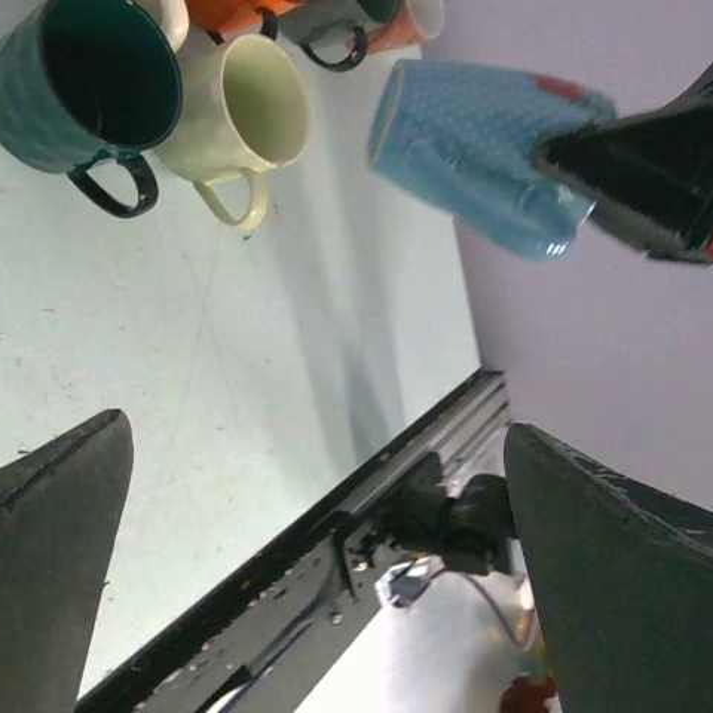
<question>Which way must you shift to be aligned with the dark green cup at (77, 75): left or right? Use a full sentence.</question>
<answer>Horizontally, the dark green cup at (77, 75) is offset from the gripper to the left.</answer>
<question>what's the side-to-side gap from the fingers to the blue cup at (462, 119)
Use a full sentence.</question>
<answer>To line the gripper up with the blue cup at (462, 119), it needs to move 6.5 cm right.</answer>
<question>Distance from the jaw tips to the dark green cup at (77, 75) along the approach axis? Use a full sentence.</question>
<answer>Projected onto the approach axis, the distance from the fingertips to the dark green cup at (77, 75) comes to 32.2 cm.</answer>
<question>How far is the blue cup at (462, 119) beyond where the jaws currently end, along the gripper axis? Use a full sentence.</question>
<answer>The remaining forward travel before the fingers are even with the blue cup at (462, 119) is 18.7 cm.</answer>
